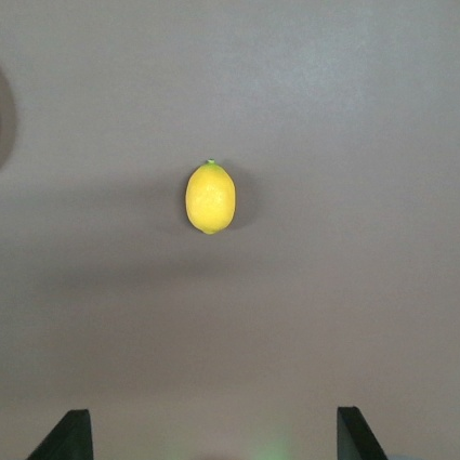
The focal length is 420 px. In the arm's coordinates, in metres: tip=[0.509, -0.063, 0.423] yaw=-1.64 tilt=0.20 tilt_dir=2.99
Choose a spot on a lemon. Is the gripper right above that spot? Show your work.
Lemon: pixel (210, 195)
Where the gripper would land: (236, 208)
Error right in the image ~ -0.029 m
Error up in the image ~ 0.029 m
Image right, in the arm's axes = (cos(yaw), sin(yaw)) = (cos(-1.64), sin(-1.64)) = (-0.069, -0.998)
Image up, in the arm's axes = (-sin(yaw), cos(yaw)) = (0.998, -0.069)
Move = error right * image right + error up * image up = -0.029 * (-0.069, -0.998) + 0.029 * (0.998, -0.069) = (0.031, 0.027) m
New position = tip + move = (0.509, -0.063) + (0.031, 0.027) = (0.540, -0.036) m
Length of the move = sqrt(0.031**2 + 0.027**2) = 0.041 m
Lined up (within 0.02 m)? 0.041 >= 0.02, so no
